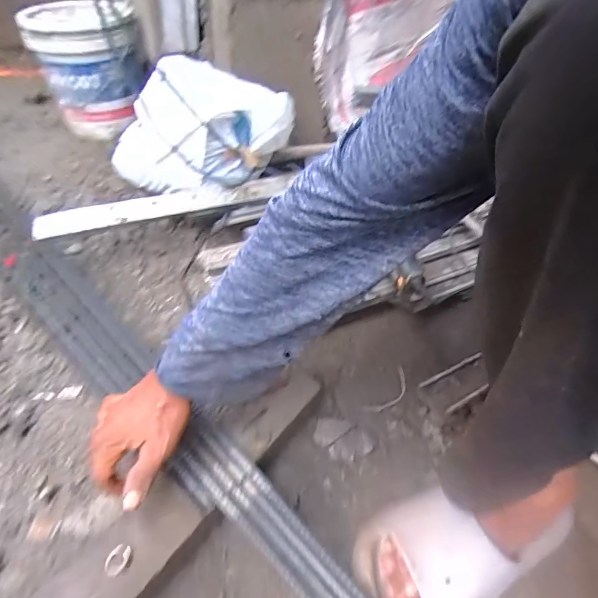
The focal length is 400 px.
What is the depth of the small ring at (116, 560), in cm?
38.2
